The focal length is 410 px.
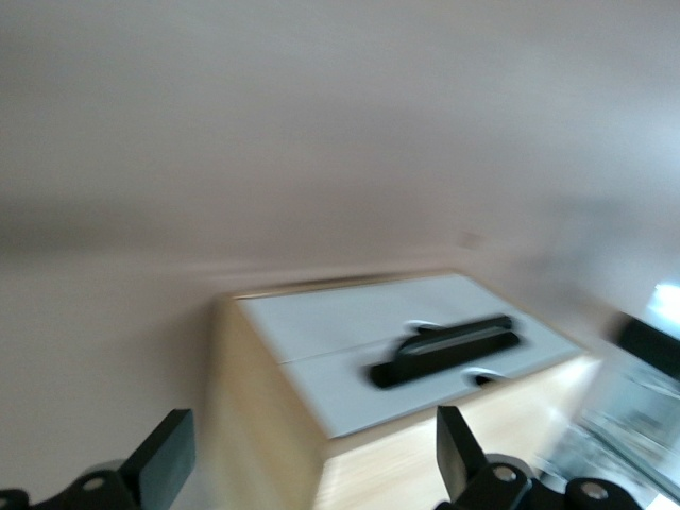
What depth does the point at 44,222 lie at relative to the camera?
292 millimetres

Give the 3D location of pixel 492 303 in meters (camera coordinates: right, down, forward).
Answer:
(0.187, 0.055, 0.515)

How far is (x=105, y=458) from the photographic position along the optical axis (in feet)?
1.346

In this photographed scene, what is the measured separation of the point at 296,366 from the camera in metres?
0.320

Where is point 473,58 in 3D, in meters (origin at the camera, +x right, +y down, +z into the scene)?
(0.140, -0.216, 0.439)

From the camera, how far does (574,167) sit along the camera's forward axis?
64.9cm

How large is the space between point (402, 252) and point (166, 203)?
0.287 metres

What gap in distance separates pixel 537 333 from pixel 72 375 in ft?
1.519

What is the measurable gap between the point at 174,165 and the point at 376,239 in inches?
9.41

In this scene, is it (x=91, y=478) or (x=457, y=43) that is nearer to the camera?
(x=91, y=478)

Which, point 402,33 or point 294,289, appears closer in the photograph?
point 402,33

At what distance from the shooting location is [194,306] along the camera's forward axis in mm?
390

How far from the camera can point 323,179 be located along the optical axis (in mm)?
404

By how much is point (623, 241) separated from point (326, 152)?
816mm

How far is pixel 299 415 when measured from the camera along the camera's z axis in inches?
10.93

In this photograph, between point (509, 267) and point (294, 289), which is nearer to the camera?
point (294, 289)

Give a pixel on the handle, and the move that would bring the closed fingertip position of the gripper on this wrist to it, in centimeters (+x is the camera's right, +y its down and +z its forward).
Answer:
(445, 351), offset (9.9, 1.7, 19.1)

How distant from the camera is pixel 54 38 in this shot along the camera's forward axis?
0.252 m
